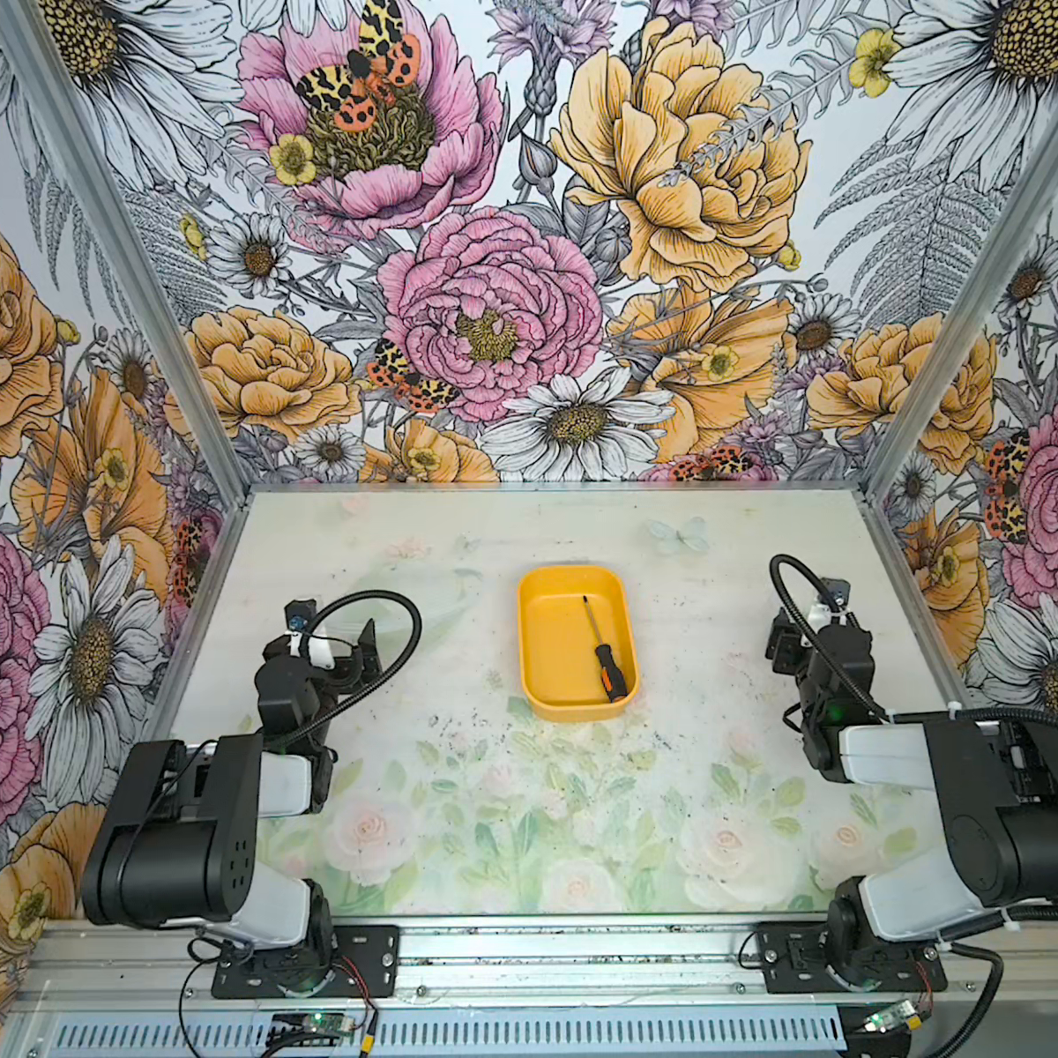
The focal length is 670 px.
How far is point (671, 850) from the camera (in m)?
0.835
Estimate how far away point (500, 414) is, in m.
1.157
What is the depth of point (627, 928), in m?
0.787
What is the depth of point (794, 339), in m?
1.053
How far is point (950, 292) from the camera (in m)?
0.992
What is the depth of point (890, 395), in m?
1.136
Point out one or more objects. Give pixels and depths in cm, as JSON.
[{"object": "orange black screwdriver", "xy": [615, 689], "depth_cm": 94.5}, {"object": "yellow plastic bin", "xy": [560, 672], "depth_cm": 98.4}, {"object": "aluminium front rail", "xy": [440, 962], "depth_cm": 76.6}]
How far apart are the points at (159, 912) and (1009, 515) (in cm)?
107.9
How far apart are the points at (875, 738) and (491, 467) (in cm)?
80.4
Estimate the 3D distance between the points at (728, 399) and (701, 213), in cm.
31.9
